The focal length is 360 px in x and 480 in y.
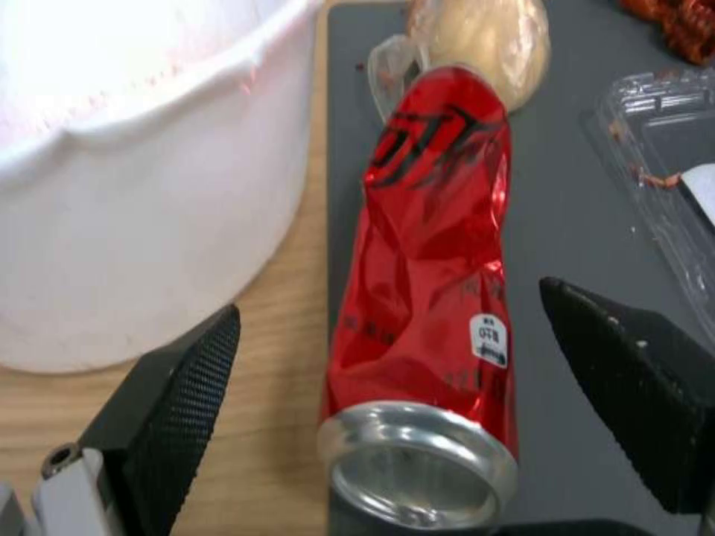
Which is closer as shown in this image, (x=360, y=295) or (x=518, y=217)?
(x=360, y=295)

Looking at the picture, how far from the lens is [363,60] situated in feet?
1.072

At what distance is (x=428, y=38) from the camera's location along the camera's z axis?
252mm

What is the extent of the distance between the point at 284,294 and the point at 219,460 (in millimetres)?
69

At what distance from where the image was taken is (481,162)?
0.157 meters

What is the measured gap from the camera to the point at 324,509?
0.141m

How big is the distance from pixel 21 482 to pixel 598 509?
0.233 meters

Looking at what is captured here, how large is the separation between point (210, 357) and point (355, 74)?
0.265 metres

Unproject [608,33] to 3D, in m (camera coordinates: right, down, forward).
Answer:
(0.223, -0.159, 0.318)

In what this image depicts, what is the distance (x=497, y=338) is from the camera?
0.112 m

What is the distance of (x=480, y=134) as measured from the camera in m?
0.165

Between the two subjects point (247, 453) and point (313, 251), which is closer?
point (247, 453)

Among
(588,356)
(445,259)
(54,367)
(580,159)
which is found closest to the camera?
(588,356)

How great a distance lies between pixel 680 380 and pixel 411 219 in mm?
92

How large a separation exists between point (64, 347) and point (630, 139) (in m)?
0.329

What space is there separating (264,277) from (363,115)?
134mm

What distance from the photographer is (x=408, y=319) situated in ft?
0.401

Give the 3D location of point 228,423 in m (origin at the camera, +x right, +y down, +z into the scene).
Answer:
(-0.057, 0.051, 0.161)

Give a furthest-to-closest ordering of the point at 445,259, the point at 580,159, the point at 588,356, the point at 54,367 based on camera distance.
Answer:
the point at 580,159 → the point at 54,367 → the point at 445,259 → the point at 588,356

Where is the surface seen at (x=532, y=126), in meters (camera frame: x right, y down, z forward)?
(0.124, -0.076, 0.255)

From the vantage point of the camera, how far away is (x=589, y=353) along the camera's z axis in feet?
0.315

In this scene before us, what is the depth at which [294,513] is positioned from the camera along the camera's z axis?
14.1cm

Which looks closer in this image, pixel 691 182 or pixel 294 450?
pixel 294 450
